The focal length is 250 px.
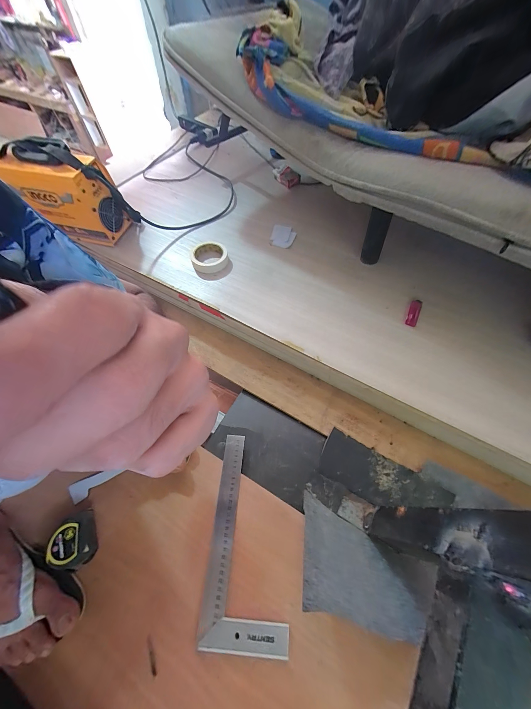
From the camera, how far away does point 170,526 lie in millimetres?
446

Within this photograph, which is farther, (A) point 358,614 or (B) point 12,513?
(B) point 12,513

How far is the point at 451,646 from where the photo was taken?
0.203 metres

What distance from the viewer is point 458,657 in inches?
7.60

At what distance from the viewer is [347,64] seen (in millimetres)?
543

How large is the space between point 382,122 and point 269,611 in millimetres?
929

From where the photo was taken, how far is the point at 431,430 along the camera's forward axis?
521 mm

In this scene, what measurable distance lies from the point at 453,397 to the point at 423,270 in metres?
0.308

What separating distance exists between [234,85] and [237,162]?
0.475m

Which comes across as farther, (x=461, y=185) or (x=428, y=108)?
(x=428, y=108)

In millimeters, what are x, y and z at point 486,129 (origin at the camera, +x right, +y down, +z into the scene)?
(402, -409, 455)

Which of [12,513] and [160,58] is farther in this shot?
[160,58]

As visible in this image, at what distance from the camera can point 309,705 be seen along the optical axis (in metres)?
0.342

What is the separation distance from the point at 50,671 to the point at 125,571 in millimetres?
140

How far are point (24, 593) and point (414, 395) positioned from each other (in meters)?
0.708

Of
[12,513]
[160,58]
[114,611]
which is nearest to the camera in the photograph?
[114,611]

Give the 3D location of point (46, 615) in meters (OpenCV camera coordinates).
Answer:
(-0.319, 0.381, 0.364)

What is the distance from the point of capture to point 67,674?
0.365 metres

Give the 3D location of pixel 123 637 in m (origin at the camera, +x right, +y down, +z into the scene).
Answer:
(-0.216, 0.430, 0.381)

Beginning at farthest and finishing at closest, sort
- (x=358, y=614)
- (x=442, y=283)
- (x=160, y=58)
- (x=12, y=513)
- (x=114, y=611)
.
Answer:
1. (x=160, y=58)
2. (x=442, y=283)
3. (x=12, y=513)
4. (x=114, y=611)
5. (x=358, y=614)

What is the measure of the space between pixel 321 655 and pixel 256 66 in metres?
1.023

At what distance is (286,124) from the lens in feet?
1.836

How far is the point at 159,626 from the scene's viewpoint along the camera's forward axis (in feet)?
1.257
